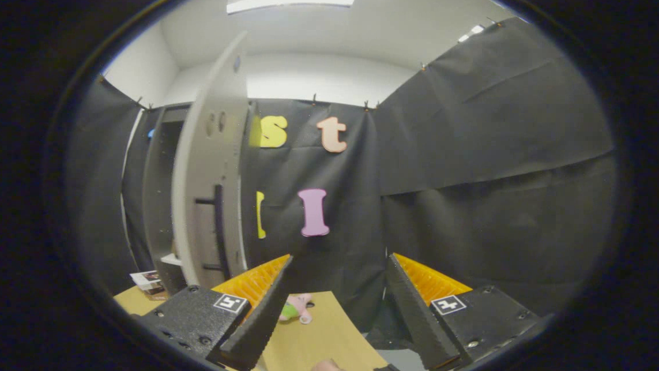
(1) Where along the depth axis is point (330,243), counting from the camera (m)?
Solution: 0.980 metres
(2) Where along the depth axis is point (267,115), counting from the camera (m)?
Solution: 1.033 metres
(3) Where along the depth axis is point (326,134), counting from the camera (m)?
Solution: 1.066 metres
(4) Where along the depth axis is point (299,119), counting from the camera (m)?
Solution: 1.072 metres
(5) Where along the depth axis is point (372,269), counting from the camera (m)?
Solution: 0.953 metres
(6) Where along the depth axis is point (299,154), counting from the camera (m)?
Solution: 1.035 metres
